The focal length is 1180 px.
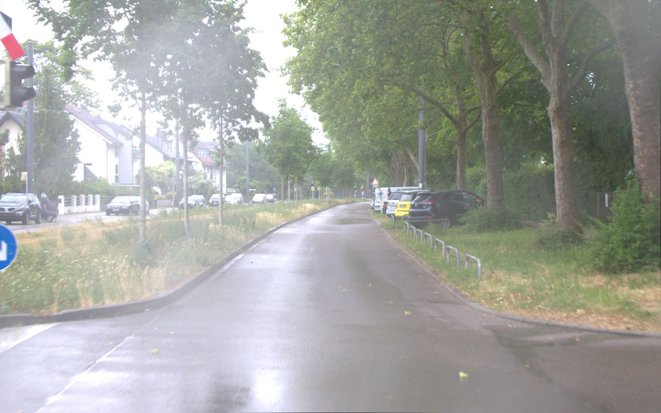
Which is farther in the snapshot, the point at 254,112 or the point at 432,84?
the point at 432,84

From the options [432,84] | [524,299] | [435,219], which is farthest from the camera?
[432,84]

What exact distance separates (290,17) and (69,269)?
37584mm

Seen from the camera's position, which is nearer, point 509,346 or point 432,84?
point 509,346

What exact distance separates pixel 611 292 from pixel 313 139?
51948 millimetres

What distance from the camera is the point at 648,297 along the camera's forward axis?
16.2m

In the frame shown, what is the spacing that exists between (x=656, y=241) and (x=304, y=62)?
33.8 meters

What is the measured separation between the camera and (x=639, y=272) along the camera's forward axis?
19.5 metres

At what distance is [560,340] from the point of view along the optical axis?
517 inches

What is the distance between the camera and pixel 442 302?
59.4ft

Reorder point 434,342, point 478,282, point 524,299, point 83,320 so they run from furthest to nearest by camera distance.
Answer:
1. point 478,282
2. point 524,299
3. point 83,320
4. point 434,342

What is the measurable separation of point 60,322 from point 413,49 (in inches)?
1048

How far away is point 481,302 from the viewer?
707 inches

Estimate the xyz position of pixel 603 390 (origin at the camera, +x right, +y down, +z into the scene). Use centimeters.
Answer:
(221, 150, 945)

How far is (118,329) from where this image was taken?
1426 centimetres

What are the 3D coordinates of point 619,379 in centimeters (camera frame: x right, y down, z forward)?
(252, 152, 1022)

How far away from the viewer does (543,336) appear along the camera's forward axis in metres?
13.8

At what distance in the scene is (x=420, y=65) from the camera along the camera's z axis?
39327mm

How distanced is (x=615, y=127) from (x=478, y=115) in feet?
62.7

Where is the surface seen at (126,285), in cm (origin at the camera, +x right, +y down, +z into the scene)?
(-287, 117, 1679)

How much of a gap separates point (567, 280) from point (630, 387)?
977 cm

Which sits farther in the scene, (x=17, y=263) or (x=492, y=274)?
(x=492, y=274)

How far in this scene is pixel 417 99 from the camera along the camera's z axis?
48202mm
